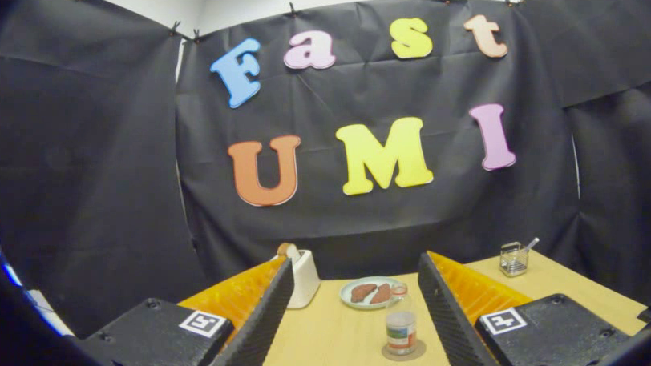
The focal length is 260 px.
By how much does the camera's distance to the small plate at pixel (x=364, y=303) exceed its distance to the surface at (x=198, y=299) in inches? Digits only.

23.2

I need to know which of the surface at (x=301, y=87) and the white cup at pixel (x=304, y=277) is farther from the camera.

surface at (x=301, y=87)

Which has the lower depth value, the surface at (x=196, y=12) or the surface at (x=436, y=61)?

surface at (x=436, y=61)

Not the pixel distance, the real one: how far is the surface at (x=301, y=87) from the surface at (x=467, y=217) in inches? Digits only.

36.5

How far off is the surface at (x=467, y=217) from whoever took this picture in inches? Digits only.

36.8

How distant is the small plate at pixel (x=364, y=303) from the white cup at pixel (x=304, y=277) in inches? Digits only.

7.8

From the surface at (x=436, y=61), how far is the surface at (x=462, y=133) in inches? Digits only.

15.6

